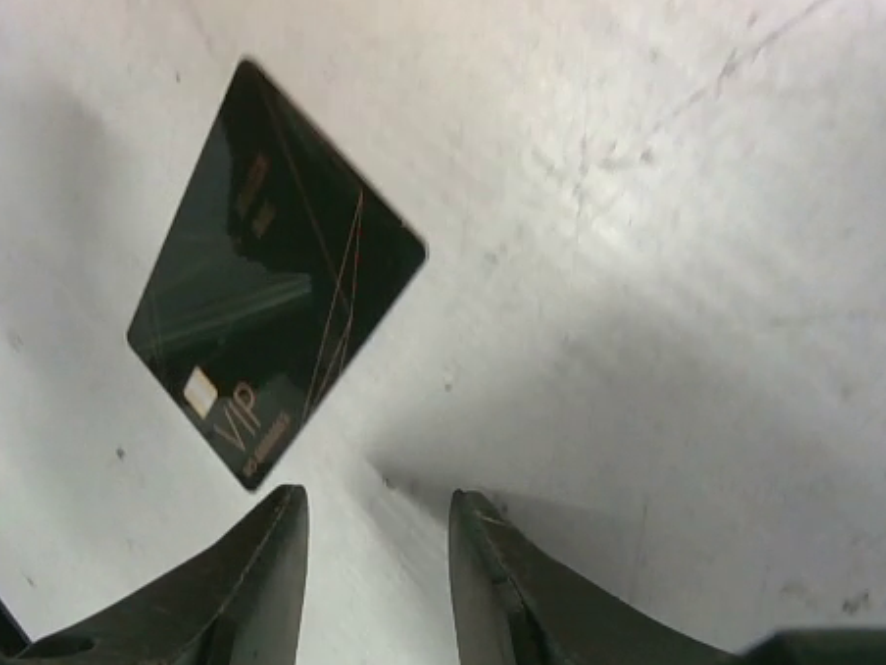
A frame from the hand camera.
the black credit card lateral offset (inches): 0.7 left
